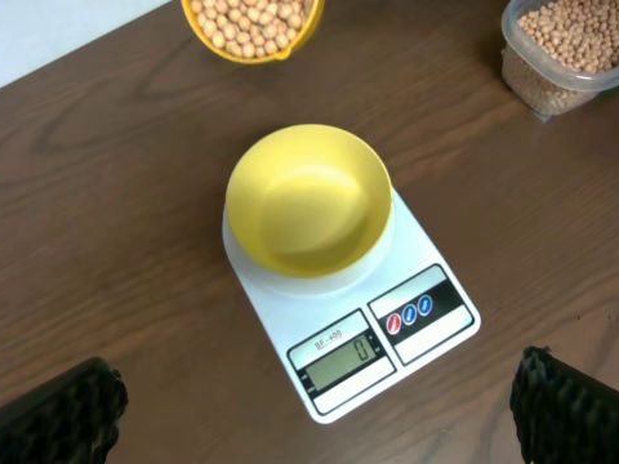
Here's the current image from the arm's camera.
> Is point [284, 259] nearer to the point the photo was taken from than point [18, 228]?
Yes.
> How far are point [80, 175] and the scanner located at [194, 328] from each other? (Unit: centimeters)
I'd need a view that shows the scanner, and this one doesn't.
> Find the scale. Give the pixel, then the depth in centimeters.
[418, 279], 33.4 centimetres
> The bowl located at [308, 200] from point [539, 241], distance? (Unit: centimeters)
Roughly 20.3 centimetres.
